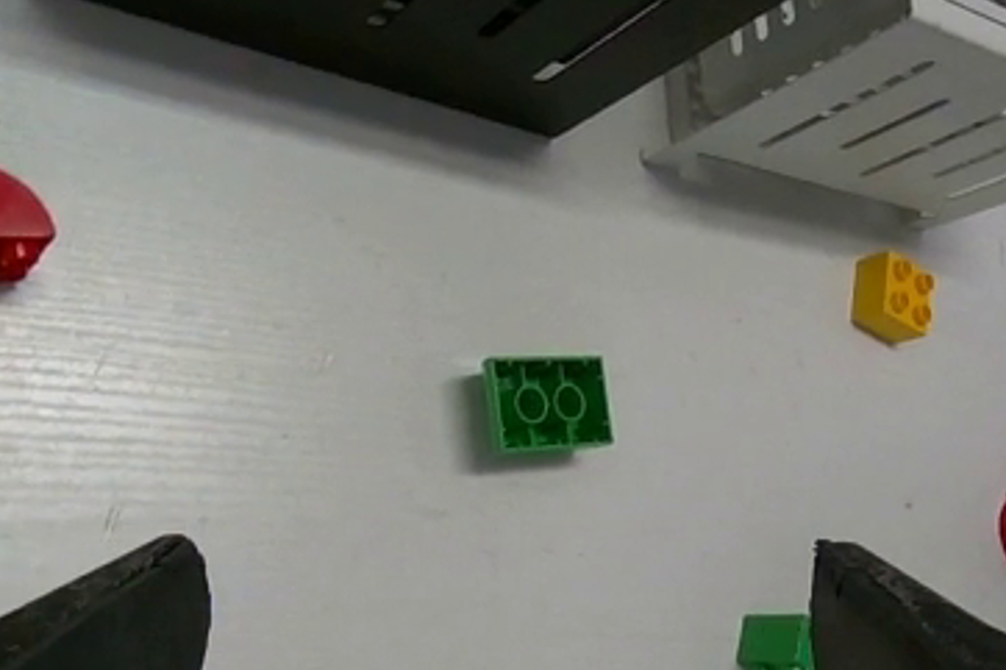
If the image's left-right axis were kept as is, which side of the green lego at (548, 401) would the yellow square brick at (893, 290) be on: right or left?
=> right
A box must be placed so both the green lego at (548, 401) and the yellow square brick at (893, 290) are to its right in the image. Which one should it sit just beside, the green lego at (548, 401) or the yellow square brick at (893, 290)?
=> the green lego
